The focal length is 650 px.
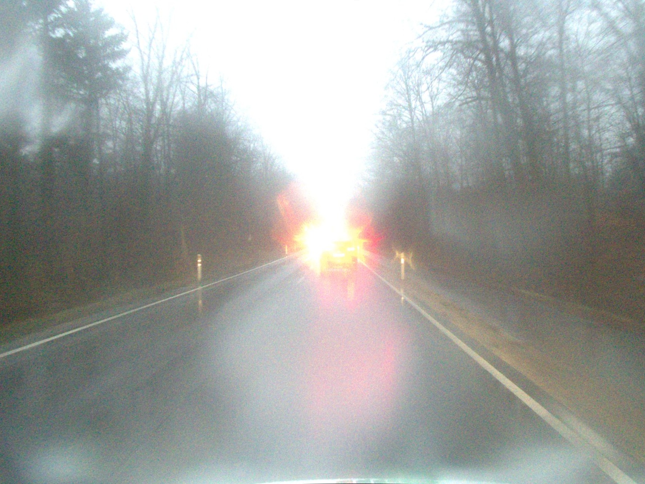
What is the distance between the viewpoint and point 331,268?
29.5 metres

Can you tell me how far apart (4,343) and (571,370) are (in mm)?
9071

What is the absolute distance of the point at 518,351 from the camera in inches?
364

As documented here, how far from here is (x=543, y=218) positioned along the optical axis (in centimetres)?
3801

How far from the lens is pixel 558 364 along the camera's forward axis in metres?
8.49

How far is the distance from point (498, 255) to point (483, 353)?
1244 inches

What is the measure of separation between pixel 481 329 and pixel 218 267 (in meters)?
16.9

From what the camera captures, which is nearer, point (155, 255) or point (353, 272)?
point (353, 272)

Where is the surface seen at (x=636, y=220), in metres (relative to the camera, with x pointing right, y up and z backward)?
(10.03, 0.65, -20.35)

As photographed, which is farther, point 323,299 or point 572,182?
point 323,299

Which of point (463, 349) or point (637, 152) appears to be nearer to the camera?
point (463, 349)

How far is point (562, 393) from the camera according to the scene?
6796mm

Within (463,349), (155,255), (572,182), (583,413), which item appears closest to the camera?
(583,413)

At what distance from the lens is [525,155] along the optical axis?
38.5 metres

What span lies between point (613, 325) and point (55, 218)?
20.1m

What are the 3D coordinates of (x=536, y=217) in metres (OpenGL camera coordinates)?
(11.38, 1.25, -34.07)

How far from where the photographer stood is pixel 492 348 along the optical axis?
9.69 m

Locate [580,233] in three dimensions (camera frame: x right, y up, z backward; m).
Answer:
(9.36, 0.29, -23.17)

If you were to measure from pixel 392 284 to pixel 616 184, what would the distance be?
8.25 meters

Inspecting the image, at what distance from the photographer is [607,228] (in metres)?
22.8

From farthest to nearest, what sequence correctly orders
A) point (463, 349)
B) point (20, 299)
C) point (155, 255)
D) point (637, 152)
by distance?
point (155, 255) > point (20, 299) > point (637, 152) > point (463, 349)

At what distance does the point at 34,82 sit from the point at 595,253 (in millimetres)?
21651

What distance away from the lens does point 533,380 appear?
7417 mm
